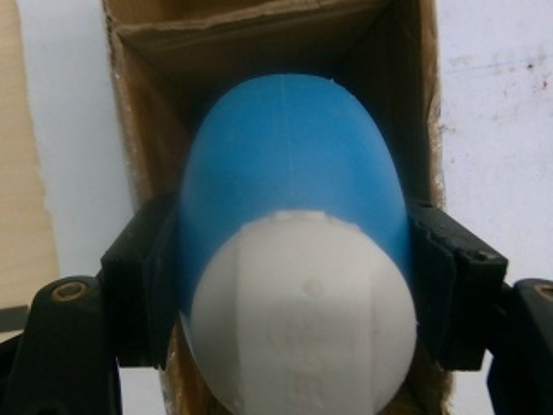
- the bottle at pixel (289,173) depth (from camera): 78 mm
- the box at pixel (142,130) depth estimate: 124 mm
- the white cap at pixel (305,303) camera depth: 60 mm
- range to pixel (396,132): 141 mm
